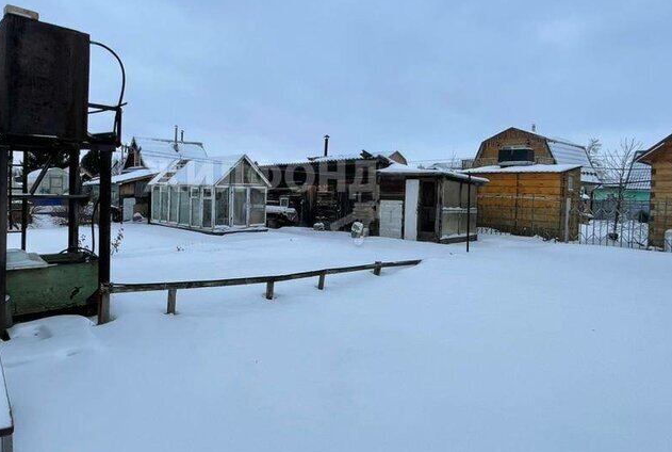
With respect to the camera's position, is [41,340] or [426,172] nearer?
[41,340]

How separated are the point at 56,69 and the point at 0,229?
1.94 m

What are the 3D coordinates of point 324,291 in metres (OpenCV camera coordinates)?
(-0.28, 1.22, 9.05)

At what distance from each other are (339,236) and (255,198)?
434cm

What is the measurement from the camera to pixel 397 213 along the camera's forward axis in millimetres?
21126

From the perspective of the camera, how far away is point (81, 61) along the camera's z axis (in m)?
5.47

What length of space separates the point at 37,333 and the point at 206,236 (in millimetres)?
14630

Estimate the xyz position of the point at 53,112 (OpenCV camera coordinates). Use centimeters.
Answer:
(-328, -132, 527)

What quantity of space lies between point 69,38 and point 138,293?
4041 mm

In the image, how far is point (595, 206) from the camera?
122 ft

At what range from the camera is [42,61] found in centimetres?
513

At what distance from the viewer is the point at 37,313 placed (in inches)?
220

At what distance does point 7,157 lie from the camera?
5128 millimetres

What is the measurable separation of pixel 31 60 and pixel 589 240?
2385 cm

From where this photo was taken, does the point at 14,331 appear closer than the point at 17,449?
No

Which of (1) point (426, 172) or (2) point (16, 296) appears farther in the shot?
(1) point (426, 172)

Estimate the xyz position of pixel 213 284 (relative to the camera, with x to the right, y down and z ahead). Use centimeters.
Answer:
(-189, 88, 716)

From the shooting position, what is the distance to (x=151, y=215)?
2498 centimetres

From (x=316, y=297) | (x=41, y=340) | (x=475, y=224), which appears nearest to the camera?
(x=41, y=340)

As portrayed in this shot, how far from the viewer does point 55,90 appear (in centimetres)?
528

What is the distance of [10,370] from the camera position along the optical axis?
418 centimetres

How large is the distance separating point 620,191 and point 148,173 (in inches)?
984

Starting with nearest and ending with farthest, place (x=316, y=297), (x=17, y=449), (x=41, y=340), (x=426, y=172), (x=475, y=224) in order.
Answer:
1. (x=17, y=449)
2. (x=41, y=340)
3. (x=316, y=297)
4. (x=426, y=172)
5. (x=475, y=224)
